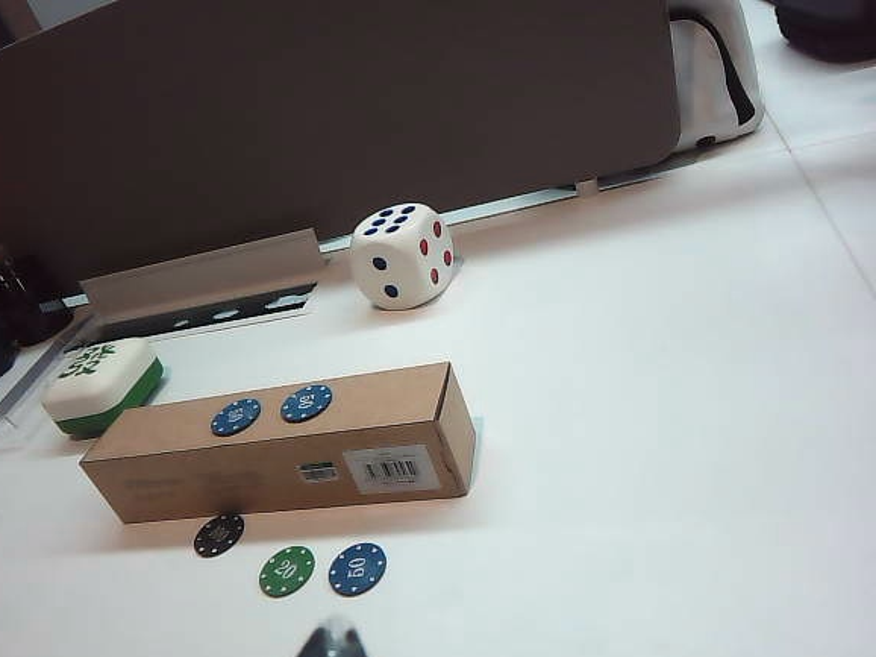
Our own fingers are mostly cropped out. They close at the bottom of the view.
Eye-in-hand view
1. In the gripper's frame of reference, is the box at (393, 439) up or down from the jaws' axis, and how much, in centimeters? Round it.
19 centimeters down
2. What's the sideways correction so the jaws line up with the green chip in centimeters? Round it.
7 centimeters to the left
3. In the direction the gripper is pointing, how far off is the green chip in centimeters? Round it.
26 centimeters
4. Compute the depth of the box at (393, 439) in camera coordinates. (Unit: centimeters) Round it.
45 centimeters
